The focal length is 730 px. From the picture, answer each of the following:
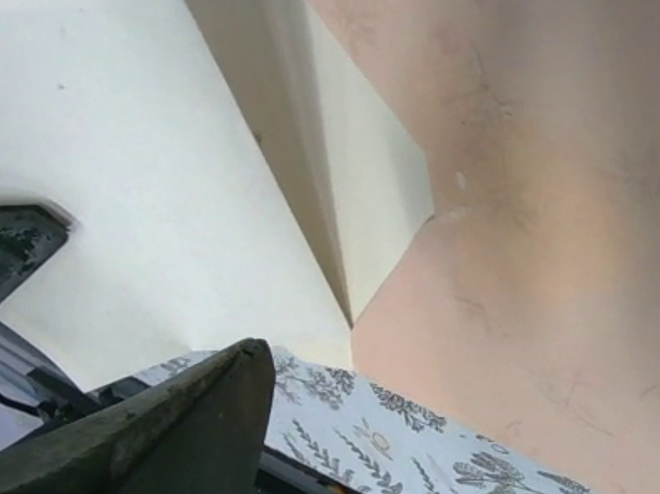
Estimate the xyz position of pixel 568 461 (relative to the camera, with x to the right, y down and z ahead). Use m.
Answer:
(0.063, 0.057, 0.183)

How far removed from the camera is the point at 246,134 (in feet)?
0.60

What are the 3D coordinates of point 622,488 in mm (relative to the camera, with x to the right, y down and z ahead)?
(74, 62, 172)

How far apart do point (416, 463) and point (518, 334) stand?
0.09 metres

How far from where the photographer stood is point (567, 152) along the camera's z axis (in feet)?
0.45

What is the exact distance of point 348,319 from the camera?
0.23 metres

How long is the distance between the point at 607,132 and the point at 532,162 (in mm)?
20

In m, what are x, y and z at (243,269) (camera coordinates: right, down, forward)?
(-0.023, 0.007, 0.213)

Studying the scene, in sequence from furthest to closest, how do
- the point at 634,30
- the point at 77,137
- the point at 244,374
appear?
the point at 77,137 > the point at 244,374 > the point at 634,30

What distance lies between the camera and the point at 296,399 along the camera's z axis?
0.29m

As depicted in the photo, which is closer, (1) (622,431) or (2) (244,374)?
(2) (244,374)

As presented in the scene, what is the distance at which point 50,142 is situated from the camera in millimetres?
187

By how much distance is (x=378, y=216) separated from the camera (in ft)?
0.64

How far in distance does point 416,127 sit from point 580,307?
0.182ft

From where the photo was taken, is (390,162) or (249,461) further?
(390,162)

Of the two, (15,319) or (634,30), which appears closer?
(634,30)

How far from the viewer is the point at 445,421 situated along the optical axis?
220 millimetres

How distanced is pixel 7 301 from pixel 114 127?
0.238 feet

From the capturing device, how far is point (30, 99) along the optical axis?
7.00 inches

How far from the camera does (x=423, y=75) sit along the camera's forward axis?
15.7cm

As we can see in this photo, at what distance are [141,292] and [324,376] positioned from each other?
0.07 metres

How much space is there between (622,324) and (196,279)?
12.3 centimetres

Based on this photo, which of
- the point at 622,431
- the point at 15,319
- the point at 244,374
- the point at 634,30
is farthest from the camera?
the point at 15,319
